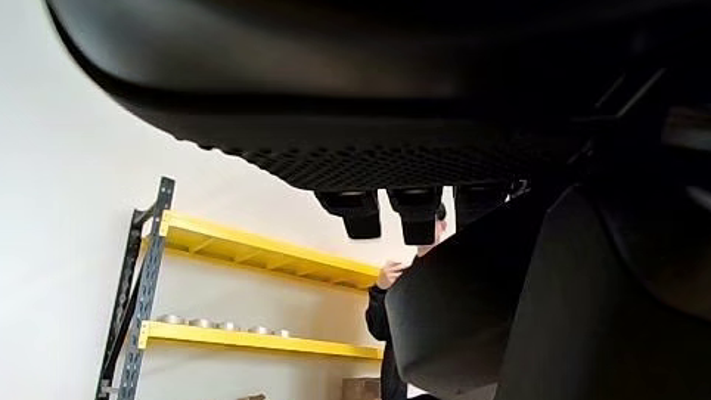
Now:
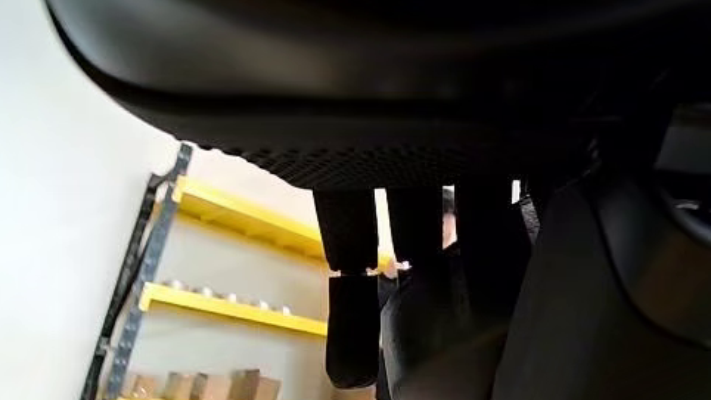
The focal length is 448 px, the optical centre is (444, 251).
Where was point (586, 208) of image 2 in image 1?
on the gripper
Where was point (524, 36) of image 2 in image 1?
on the gripper
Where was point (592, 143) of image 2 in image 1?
on the gripper
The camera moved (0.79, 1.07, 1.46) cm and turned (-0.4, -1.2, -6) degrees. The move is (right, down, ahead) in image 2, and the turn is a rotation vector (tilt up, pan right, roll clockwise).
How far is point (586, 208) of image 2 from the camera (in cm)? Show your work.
Same point in image 1: it moves with the camera, so can't triangulate
Estimated depth ≈ 6.8 cm
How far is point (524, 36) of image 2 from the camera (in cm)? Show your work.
Same point in image 1: it moves with the camera, so can't triangulate
Estimated depth ≈ 5.7 cm
